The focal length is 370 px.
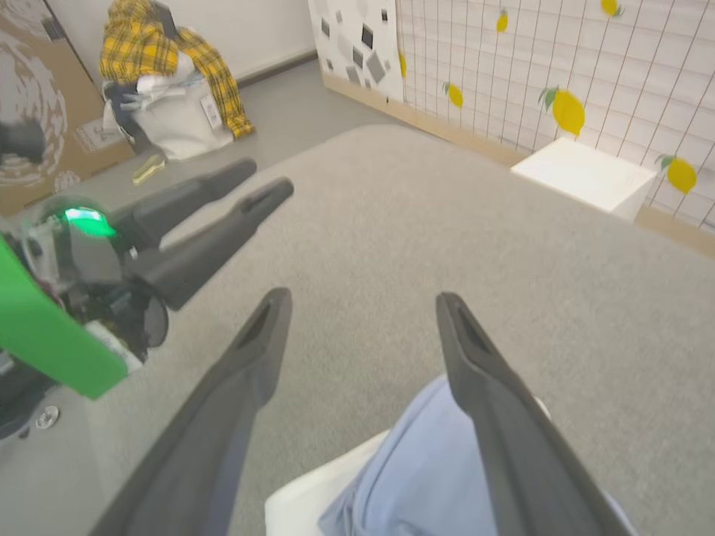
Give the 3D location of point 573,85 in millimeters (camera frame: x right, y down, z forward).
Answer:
(462, -388, 782)

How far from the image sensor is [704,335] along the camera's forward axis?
25.3 centimetres

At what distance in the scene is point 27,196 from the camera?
56.18 inches

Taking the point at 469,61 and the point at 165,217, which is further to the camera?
the point at 469,61

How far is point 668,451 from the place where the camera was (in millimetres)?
205

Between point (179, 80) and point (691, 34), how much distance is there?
152.3 cm

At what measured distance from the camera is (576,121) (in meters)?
0.817

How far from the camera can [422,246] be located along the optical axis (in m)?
0.348

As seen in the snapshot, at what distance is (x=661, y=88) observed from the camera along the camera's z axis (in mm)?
656

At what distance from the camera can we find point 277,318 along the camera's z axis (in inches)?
3.88

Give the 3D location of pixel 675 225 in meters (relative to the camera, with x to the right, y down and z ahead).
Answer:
(0.653, -0.086, 0.751)

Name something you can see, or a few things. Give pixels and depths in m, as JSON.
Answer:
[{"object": "garment", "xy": [416, 476], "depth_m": 0.203}, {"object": "yellow plaid cloth", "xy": [170, 51], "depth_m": 1.346}]

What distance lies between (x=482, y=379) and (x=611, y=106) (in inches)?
35.31

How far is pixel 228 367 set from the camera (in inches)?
3.17

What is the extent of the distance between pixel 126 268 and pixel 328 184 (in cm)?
30.7

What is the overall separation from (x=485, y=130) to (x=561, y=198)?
74.6cm

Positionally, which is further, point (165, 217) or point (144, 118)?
point (144, 118)

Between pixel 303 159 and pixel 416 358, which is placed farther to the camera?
pixel 303 159
